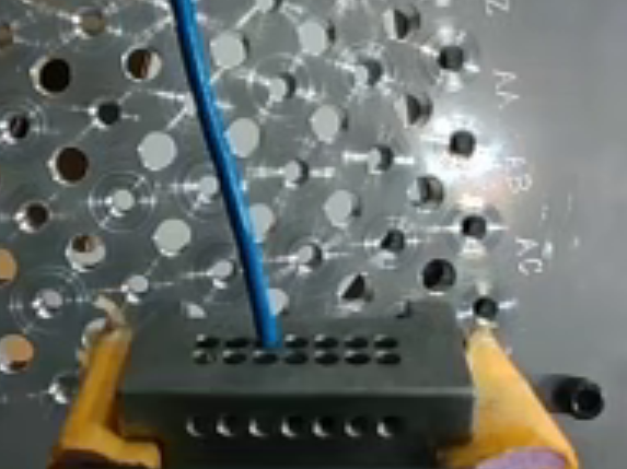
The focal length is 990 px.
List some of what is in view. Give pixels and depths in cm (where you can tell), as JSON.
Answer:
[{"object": "grey connector", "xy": [293, 391], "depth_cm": 11.0}, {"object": "blue cable", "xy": [211, 113]}]

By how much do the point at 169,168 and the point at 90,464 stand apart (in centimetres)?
12.1

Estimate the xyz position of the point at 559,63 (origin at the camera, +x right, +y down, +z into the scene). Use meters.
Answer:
(0.058, -0.040, 0.234)

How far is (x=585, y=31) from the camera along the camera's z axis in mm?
234

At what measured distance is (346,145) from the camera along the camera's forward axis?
0.748ft

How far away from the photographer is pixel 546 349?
0.240 meters

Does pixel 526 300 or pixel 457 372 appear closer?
pixel 457 372

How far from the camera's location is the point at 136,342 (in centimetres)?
11.9

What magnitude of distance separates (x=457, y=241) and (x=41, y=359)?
10.0 centimetres

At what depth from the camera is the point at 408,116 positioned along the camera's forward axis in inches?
9.05

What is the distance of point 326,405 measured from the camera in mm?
110

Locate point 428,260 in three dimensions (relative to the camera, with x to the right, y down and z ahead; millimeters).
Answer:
(27, 6, 234)

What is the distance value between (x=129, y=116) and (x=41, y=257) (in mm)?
37

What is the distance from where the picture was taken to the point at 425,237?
23.3 centimetres

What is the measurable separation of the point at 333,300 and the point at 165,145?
0.173 ft

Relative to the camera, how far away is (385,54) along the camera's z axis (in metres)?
0.227

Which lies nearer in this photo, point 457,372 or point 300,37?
point 457,372
